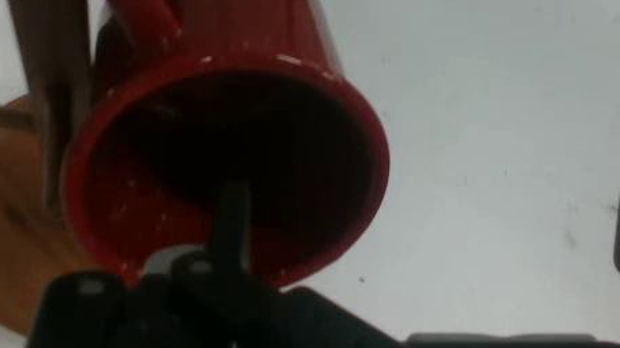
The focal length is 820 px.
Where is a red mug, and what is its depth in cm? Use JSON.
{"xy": [220, 83], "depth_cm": 33.4}
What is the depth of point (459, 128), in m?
0.554
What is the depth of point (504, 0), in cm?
60.7
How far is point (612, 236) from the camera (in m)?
0.538
